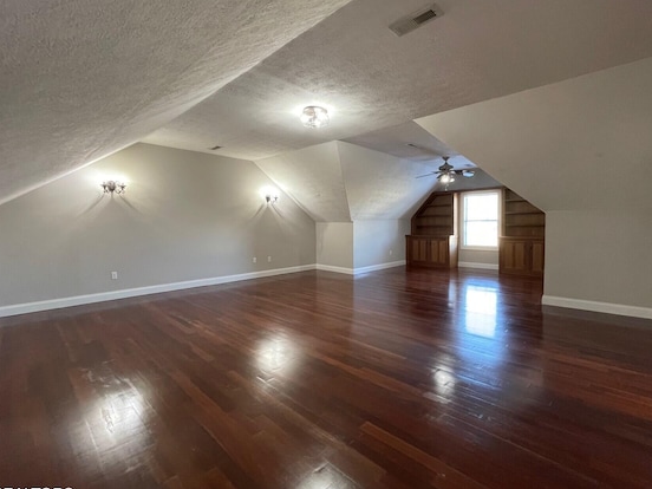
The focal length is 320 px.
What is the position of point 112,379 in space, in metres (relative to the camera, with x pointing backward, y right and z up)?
(-2.60, -1.68, -1.06)

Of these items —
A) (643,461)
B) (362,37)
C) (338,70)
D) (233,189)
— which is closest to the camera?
(643,461)

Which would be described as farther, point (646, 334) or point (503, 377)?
point (646, 334)

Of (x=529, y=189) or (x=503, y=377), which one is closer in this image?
(x=503, y=377)

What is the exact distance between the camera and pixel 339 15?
193cm

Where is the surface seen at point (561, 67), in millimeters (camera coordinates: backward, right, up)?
(-2499, 1890, 1417)

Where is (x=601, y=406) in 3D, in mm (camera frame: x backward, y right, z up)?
(-2116, 1825, -1071)

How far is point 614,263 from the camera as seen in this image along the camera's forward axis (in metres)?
4.04

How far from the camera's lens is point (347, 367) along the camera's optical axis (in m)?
2.71

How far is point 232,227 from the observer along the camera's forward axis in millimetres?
6613

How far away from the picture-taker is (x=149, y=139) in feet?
16.7

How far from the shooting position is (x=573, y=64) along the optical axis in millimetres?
2438

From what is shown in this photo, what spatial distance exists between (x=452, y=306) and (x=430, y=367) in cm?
217

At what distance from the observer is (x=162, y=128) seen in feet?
14.2

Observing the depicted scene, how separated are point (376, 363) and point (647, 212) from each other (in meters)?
3.88

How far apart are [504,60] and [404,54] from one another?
0.79 meters

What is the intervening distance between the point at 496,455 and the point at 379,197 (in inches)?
227

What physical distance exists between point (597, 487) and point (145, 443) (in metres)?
2.30

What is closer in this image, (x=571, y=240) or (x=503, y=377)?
(x=503, y=377)

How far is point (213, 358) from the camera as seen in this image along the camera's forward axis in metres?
2.96

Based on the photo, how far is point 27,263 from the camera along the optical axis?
449 centimetres

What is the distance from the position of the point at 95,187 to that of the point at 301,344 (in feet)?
13.5

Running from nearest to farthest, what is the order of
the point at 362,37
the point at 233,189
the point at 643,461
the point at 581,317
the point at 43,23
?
the point at 43,23 < the point at 643,461 < the point at 362,37 < the point at 581,317 < the point at 233,189
